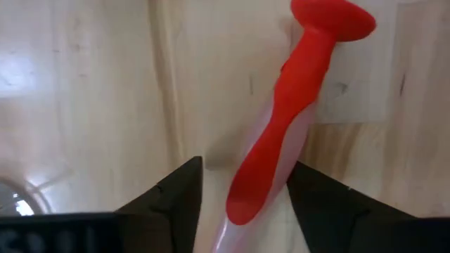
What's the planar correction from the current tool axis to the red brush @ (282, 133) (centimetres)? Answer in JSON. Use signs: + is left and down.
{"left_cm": -0.9, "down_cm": -2.7}

